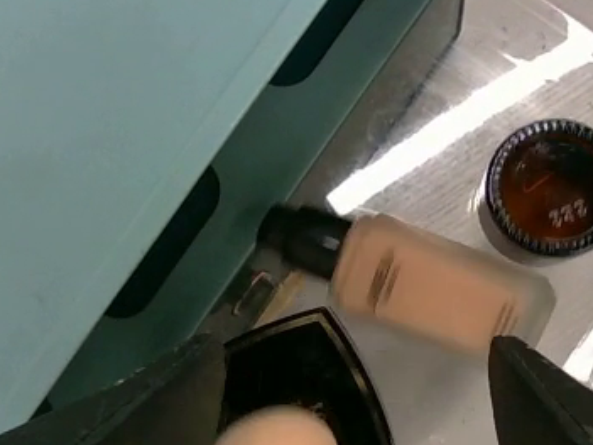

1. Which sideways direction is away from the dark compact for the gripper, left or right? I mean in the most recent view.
left
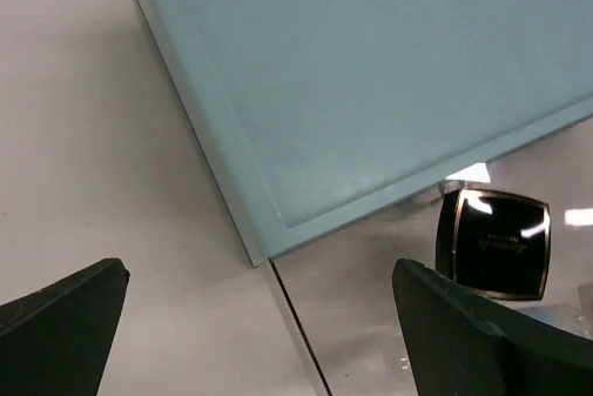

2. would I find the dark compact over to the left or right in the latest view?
right
